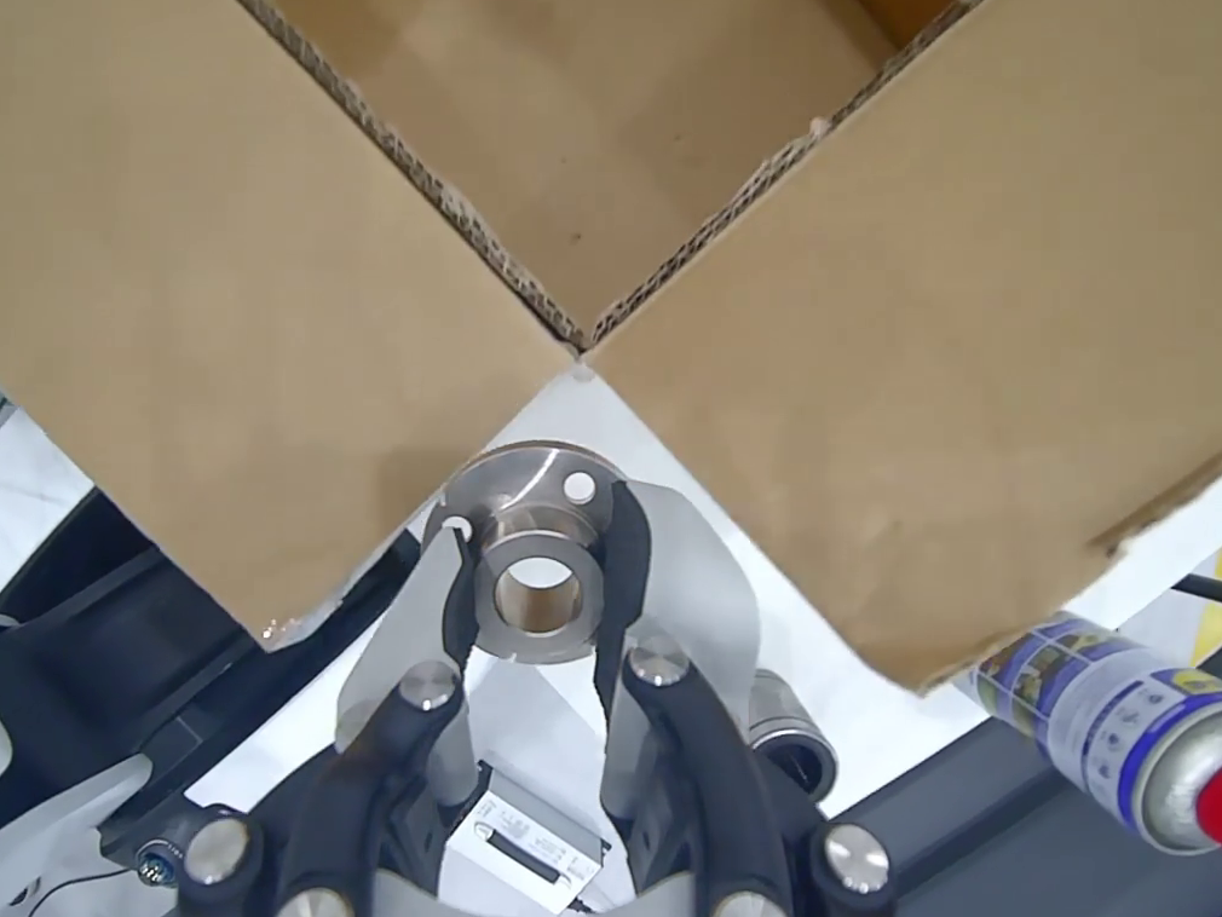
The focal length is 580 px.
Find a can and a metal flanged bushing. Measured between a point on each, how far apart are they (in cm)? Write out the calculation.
Can: pixel (1142, 731), depth ~ 18.8 cm
Metal flanged bushing: pixel (530, 508), depth ~ 13.0 cm
Difference across the image ~ 23.2 cm
Depth difference = 18.8 - 13.0 = 5.8 cm
Total distance = sqrt(difference across the image**2 + depth difference**2) = sqrt(23.2**2 + 5.8**2) = 23.9 cm
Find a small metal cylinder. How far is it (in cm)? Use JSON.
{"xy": [783, 731], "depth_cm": 29.0}
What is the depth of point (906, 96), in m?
0.144
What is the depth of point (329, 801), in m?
0.072
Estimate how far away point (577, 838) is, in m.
1.017
